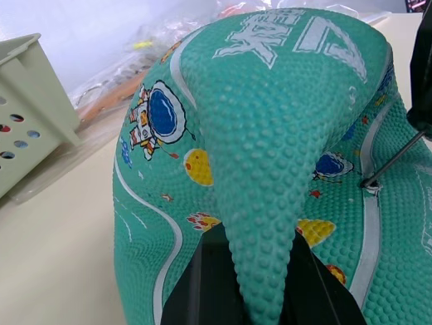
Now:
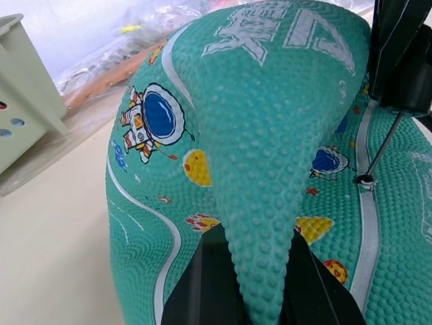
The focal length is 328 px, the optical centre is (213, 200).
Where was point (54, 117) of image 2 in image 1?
[68, 129]
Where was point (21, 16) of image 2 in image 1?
[38, 35]
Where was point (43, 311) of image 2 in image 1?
[52, 313]
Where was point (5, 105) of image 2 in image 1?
[22, 119]
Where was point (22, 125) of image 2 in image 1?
[38, 137]
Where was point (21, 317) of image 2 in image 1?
[32, 318]
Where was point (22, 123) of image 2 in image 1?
[38, 135]
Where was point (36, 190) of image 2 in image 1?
[50, 199]
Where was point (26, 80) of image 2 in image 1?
[42, 94]
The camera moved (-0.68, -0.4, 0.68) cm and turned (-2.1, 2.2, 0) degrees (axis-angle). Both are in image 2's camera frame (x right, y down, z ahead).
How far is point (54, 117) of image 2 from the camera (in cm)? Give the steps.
Same point in image 1: (68, 129)
Lens distortion: small
Corrected for the turn = (68, 129) rotated by (2.1, -2.2, 0) degrees = (51, 115)
Shift in x = 51 - 54 = -3 px, too small to triangulate
Depth by eye ≈ 37.3 cm
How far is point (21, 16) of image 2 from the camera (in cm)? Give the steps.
Same point in image 1: (38, 35)
Lens distortion: small
Corrected for the turn = (38, 35) rotated by (2.1, -2.2, 0) degrees = (18, 16)
Shift in x = 18 - 21 = -3 px, too small to triangulate
Depth by eye ≈ 33.0 cm
